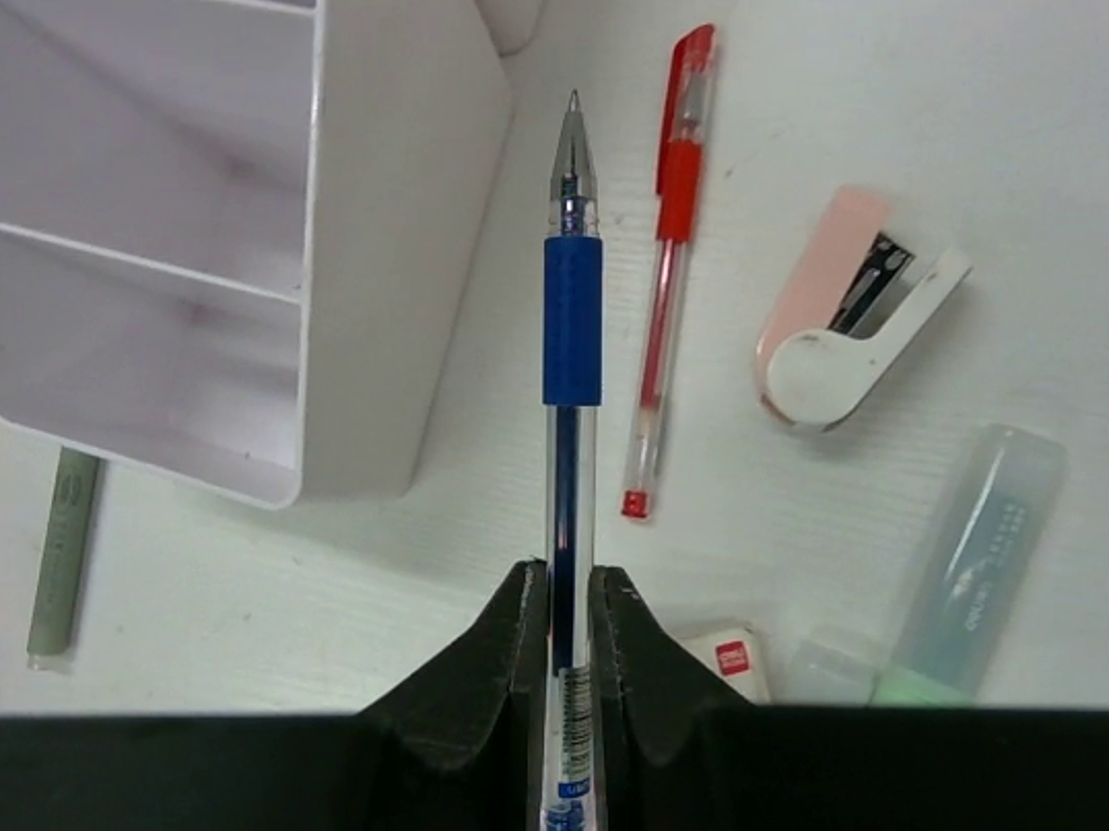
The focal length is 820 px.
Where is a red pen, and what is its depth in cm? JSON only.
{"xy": [666, 246], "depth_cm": 24.3}
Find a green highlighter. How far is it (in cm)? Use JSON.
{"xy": [980, 535], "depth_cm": 21.9}
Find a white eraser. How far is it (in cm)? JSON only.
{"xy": [732, 656], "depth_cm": 22.5}
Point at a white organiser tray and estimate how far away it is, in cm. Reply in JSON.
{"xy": [378, 225], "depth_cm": 18.7}
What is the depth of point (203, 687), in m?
0.271
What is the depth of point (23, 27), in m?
0.187
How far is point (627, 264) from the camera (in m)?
0.250
